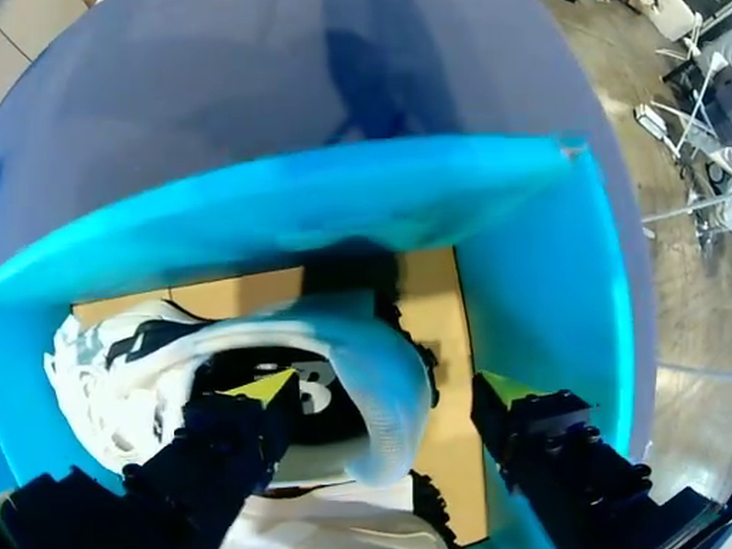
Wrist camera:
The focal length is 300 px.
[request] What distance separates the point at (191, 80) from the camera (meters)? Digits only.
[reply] 0.212
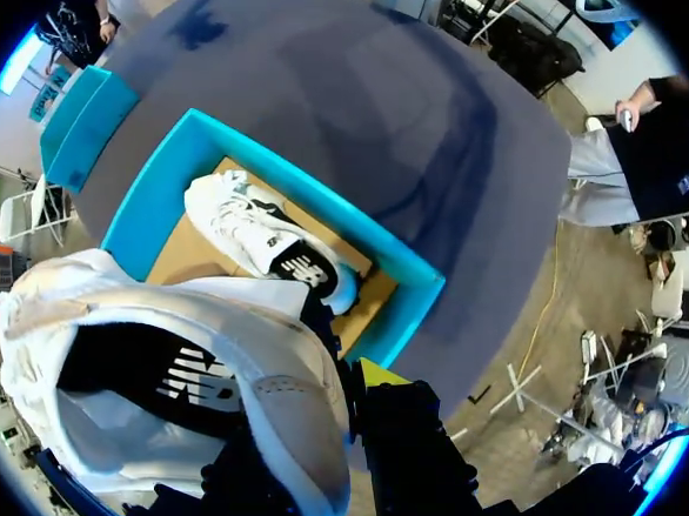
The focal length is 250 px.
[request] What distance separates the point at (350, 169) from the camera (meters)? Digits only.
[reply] 0.381
